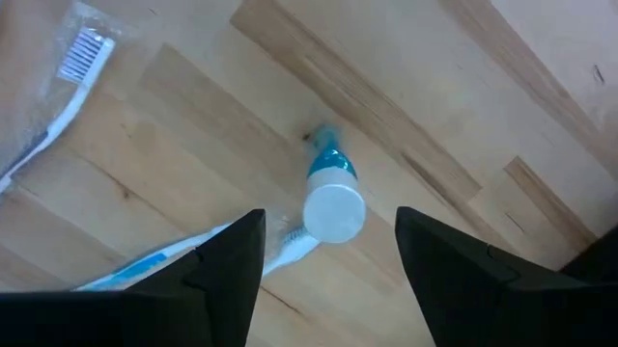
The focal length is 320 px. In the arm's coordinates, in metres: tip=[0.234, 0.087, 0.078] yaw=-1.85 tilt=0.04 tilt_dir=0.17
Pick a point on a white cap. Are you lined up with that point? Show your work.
White cap: at (333, 211)
Where the gripper would land: (334, 200)
Offset right in the picture ≈ 0.000 m
Offset up in the picture ≈ -0.005 m
Picture right, in the arm's axes = (cos(yaw), sin(yaw)) = (cos(-1.85), sin(-1.85)) = (-0.276, -0.961)
Picture up, in the arm's axes = (-sin(yaw), cos(yaw)) = (0.961, -0.276)
Move = offset right · picture right + offset up · picture up = 0.000 · (-0.276, -0.961) + (-0.005) · (0.961, -0.276) = (-0.005, 0.001) m
Goal = tip + move = (0.234, 0.087) + (-0.005, 0.001) = (0.229, 0.088) m
Length of the move = √((-0.005)² + 0.001²) = 0.005 m
Lined up (within 0.02 m)? 0.005 < 0.02, so yes
